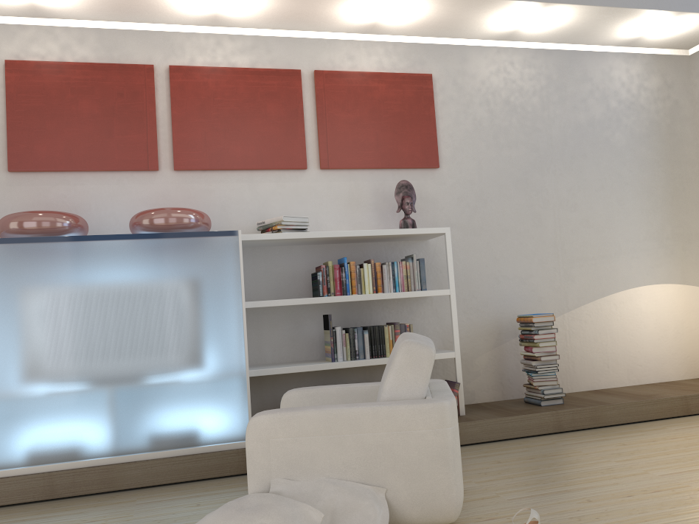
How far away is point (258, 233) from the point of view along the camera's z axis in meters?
4.52

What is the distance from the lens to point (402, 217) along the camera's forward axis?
209 inches

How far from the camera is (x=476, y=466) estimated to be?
155 inches

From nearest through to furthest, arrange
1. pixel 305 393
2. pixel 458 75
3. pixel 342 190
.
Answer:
1. pixel 305 393
2. pixel 342 190
3. pixel 458 75

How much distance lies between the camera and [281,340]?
16.3ft

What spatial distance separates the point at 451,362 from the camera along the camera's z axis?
5.30 meters

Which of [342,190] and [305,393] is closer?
[305,393]

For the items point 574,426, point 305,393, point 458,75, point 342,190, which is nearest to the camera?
point 305,393

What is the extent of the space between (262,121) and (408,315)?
1.90 m

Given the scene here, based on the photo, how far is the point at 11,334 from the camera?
12.7ft

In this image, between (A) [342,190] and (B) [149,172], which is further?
(A) [342,190]

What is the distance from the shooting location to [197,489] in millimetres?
3849

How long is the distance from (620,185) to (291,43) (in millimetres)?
3155

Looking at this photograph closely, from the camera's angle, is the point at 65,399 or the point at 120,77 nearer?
the point at 65,399

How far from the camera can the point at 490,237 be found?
549cm

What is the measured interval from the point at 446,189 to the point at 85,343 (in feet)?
9.89

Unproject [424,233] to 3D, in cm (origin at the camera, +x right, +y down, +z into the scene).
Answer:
(56, -21, 485)

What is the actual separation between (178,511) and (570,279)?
3.76 m

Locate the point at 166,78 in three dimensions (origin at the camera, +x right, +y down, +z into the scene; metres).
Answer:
(-1.37, -1.38, 4.91)

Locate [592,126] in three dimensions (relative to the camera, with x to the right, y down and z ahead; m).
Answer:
(2.18, -1.22, 5.85)

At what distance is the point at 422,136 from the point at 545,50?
1.48m

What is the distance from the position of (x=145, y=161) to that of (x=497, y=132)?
2.90m

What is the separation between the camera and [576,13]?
17.2 ft
